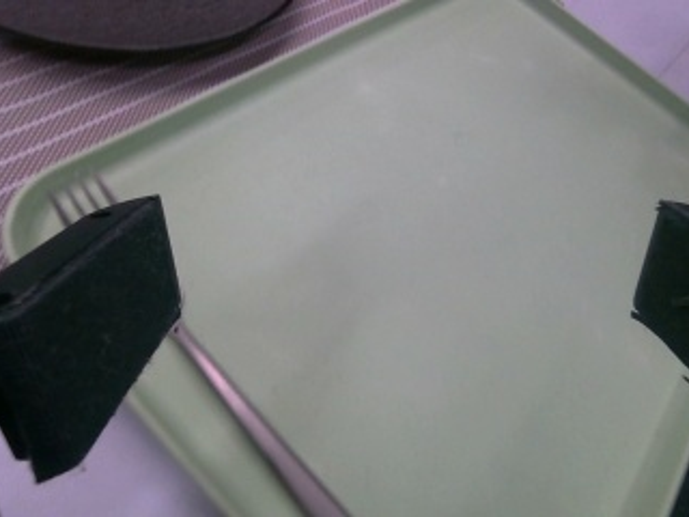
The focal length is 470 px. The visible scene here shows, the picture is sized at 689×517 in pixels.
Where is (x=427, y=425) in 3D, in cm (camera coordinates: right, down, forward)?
(3.3, 6.5, 18.1)

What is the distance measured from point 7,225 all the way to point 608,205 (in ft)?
0.948

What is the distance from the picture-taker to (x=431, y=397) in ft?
0.613

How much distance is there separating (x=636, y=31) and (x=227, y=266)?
398 mm

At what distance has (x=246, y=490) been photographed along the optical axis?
158 millimetres

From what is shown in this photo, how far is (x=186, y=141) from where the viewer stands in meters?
0.222

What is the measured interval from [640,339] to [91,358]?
0.788 ft

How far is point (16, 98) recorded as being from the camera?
216mm

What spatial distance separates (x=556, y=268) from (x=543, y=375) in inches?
2.36

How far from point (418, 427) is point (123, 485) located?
0.104 m

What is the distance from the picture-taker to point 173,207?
0.204 meters

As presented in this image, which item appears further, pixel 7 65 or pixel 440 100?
pixel 440 100

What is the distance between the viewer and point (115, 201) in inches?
7.84

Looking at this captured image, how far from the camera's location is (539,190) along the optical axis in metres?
0.256

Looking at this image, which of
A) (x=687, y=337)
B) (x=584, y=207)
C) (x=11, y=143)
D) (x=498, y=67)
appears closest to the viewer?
(x=687, y=337)

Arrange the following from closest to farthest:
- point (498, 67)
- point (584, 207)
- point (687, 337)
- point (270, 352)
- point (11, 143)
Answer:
1. point (687, 337)
2. point (270, 352)
3. point (11, 143)
4. point (584, 207)
5. point (498, 67)

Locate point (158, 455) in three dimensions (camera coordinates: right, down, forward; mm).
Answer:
(-63, 67, 162)

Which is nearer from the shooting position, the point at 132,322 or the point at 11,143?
the point at 132,322

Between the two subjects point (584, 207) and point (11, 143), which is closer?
point (11, 143)

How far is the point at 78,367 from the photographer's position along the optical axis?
0.065m

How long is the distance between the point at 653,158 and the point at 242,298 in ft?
0.910

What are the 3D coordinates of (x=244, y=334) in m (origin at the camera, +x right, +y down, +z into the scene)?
(-0.039, 0.030, 0.184)

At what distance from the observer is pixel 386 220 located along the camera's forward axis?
8.84 inches
